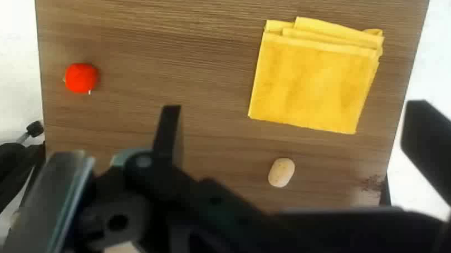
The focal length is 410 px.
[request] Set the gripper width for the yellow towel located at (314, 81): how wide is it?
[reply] Maybe 7.5 in.
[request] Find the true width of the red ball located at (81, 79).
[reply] 2.3 in
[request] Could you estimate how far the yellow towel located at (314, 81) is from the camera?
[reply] Its depth is about 26.7 in.
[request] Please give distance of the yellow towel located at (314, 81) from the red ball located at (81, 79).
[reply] About 15.3 in, straight-line.
